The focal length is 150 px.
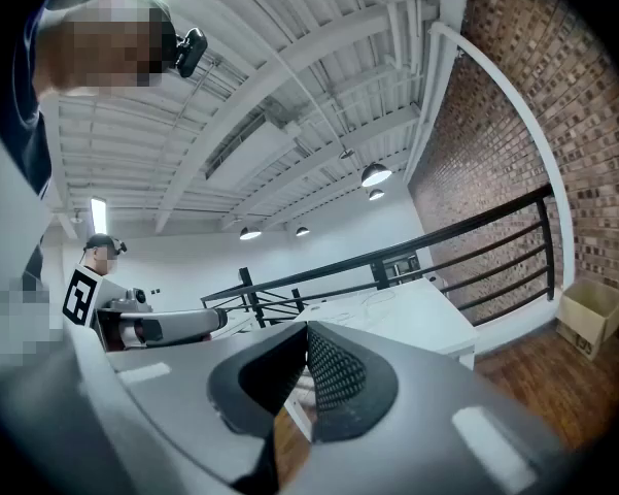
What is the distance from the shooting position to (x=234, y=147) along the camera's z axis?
164.5 cm

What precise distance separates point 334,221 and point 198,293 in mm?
5113

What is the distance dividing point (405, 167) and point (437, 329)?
19.571 ft

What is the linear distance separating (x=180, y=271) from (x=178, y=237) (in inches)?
33.88

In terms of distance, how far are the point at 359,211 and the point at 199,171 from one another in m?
5.12

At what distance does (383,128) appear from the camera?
2054mm

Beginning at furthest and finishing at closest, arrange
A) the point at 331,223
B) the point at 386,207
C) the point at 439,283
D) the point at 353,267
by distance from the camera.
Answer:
1. the point at 331,223
2. the point at 386,207
3. the point at 439,283
4. the point at 353,267

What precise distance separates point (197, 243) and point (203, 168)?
2303 mm

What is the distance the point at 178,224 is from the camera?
10.527 ft

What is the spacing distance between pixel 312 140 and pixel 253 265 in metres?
4.00

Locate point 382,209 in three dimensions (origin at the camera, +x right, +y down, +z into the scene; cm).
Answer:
(266.5, -137.0, 524.8)

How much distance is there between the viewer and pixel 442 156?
6.072ft

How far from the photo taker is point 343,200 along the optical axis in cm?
579.1

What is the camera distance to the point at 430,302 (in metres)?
0.52

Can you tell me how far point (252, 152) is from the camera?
1782mm

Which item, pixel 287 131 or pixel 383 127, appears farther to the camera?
pixel 383 127

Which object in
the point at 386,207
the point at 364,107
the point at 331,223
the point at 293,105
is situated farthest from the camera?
the point at 331,223

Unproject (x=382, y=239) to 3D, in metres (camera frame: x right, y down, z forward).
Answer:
(2.679, -0.281, 5.355)

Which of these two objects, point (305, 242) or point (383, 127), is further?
point (305, 242)

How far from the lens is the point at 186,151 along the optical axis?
156.7cm

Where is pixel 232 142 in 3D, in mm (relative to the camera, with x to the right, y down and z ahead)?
(-1006, -1359, 1664)

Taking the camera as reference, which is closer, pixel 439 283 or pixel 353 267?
pixel 353 267

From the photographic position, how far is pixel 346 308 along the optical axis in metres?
0.83
